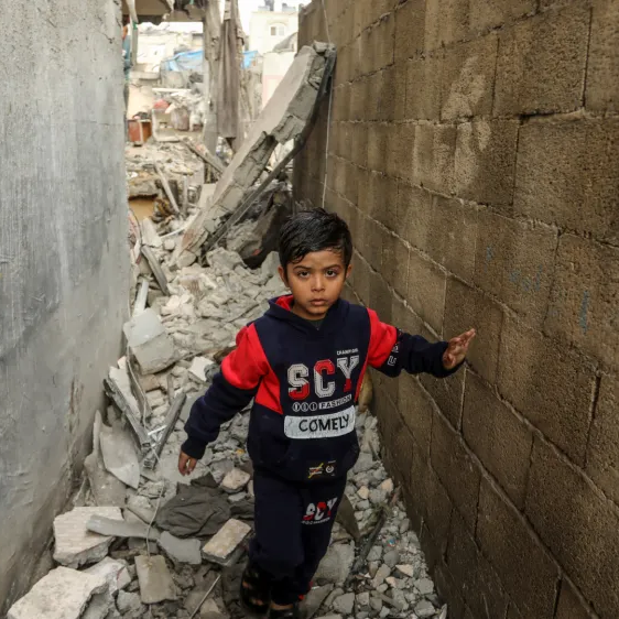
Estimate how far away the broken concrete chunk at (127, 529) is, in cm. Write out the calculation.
Edges: (86, 523), (159, 535)
Real span ≈ 36.5 cm
Span in the image = sqrt((159 - 86)^2 + (535 - 523)^2) = 74 px
Focal length ≈ 660 px
Depth = focal length * real span / span in the image = 660 * 36.5 / 74 = 325.5 cm
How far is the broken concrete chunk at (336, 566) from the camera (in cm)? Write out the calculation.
Edges: (341, 542), (324, 584)
Real span ≈ 20.9 cm
Span in the image = sqrt((341 - 324)^2 + (584 - 542)^2) = 45 px
Depth = focal length * real span / span in the image = 660 * 20.9 / 45 = 306.5 cm
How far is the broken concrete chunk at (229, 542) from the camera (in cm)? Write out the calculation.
Edges: (247, 523), (209, 562)
Real span ≈ 24.8 cm
Span in the image = sqrt((247 - 209)^2 + (562 - 523)^2) = 54 px
Depth = focal length * real span / span in the image = 660 * 24.8 / 54 = 303.1 cm
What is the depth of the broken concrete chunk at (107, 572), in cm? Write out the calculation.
Edges: (99, 561), (127, 585)
Real span ≈ 17.0 cm
Span in the image = sqrt((127 - 99)^2 + (585 - 561)^2) = 37 px
Depth = focal length * real span / span in the image = 660 * 17.0 / 37 = 303.2 cm
